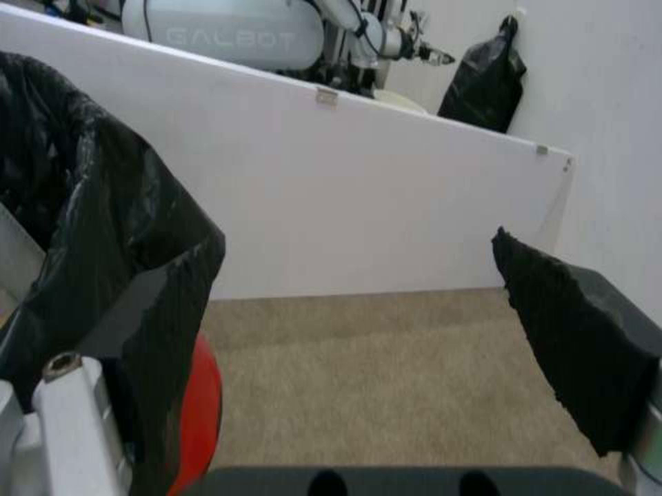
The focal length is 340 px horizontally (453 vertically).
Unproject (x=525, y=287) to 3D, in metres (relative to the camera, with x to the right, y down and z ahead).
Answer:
(0.059, 0.009, 0.102)

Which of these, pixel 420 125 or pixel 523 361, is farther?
pixel 523 361

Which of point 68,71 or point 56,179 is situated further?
point 68,71

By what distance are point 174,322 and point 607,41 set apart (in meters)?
1.309

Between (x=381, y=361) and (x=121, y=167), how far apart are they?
0.670 metres

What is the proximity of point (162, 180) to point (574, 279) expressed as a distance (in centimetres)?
22.9

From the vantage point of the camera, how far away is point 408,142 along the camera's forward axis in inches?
30.05

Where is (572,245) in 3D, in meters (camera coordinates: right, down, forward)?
(0.750, -0.008, 1.038)

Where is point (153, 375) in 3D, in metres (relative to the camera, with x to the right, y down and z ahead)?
(-0.042, 0.022, 0.079)

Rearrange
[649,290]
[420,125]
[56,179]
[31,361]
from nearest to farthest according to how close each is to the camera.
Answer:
[31,361] < [56,179] < [420,125] < [649,290]

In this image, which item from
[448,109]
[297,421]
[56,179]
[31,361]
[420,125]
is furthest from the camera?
[448,109]

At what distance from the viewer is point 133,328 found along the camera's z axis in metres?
0.074

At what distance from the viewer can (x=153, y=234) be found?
21.8 cm

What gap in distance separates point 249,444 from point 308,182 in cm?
39.3

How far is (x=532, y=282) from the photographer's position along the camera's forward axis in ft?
0.324

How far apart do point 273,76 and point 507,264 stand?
0.573m

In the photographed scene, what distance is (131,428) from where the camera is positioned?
0.072 metres

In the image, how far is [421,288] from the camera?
1.003m

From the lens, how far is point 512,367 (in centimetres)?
91.5

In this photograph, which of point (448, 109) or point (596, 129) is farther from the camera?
point (448, 109)

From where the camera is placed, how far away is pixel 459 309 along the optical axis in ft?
3.315

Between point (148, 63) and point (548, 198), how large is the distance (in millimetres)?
1110

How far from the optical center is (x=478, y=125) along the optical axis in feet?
4.251
